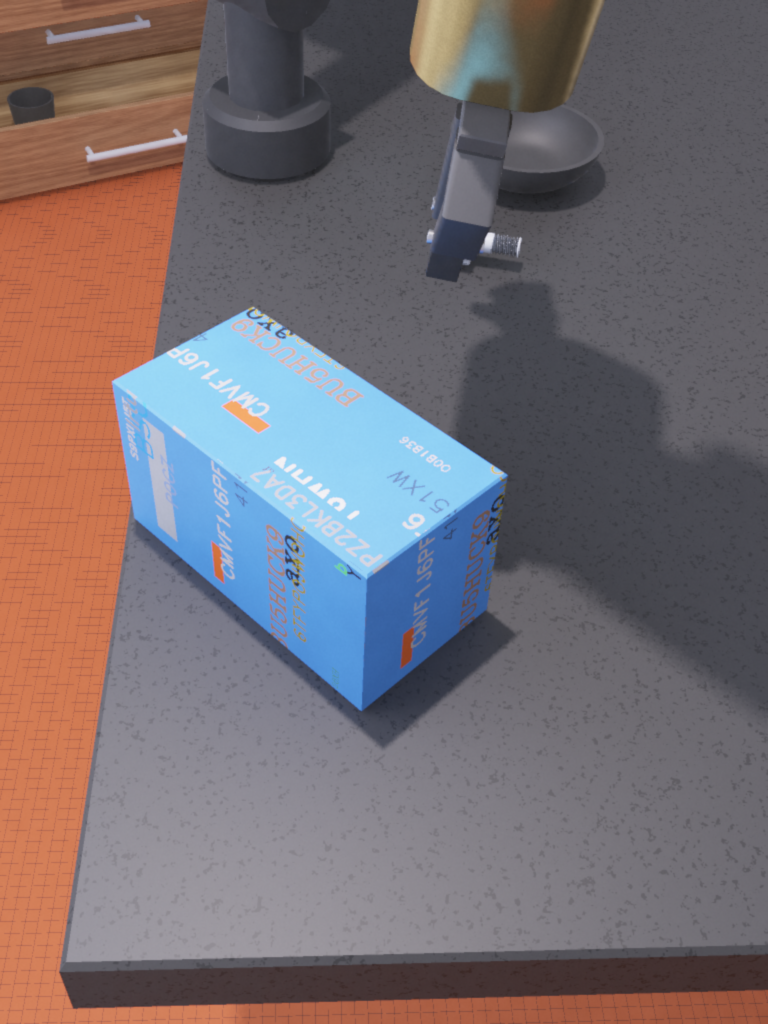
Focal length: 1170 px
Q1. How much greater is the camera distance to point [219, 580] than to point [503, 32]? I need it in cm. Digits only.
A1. 9.1

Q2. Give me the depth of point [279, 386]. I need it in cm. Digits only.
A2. 40.6

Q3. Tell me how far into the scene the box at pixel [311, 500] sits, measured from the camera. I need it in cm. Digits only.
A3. 36.8

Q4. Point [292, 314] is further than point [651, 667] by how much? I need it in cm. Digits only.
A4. 13.7

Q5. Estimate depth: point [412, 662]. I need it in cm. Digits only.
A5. 40.5

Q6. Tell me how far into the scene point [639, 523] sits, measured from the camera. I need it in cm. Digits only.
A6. 46.4

